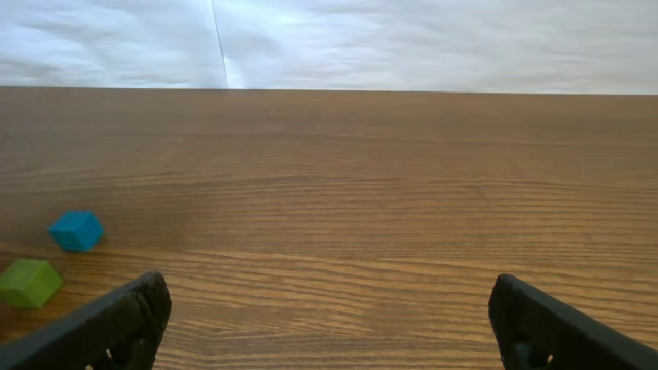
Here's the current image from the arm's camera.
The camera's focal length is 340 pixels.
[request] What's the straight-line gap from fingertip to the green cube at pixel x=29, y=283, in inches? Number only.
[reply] 10.7
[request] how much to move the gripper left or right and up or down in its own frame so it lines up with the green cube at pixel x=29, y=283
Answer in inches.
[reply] left: 8.9, down: 4.2
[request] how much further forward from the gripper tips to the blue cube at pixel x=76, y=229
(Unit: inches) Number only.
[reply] 6.7
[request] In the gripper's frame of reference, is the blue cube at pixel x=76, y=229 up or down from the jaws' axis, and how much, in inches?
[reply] down: 4.0
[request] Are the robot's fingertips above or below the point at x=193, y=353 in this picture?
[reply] above
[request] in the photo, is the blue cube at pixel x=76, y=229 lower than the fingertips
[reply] no
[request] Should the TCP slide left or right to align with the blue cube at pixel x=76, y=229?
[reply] left
